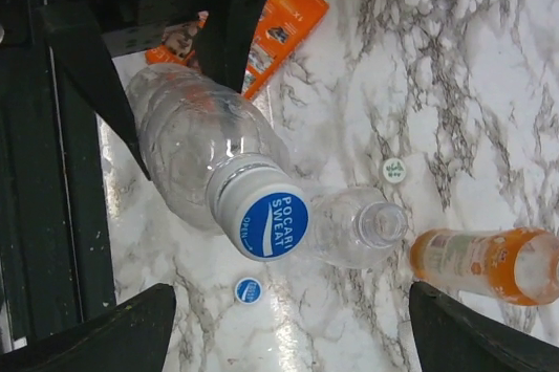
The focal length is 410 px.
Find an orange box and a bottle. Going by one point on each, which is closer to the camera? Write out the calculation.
Orange box: at (294, 11), depth ~ 42.9 cm
Bottle: at (517, 266), depth ~ 31.5 cm
Comparison: 31.5 < 42.9
Answer: bottle
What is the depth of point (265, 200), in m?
0.132
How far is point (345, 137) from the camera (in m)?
0.469
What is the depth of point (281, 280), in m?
0.454
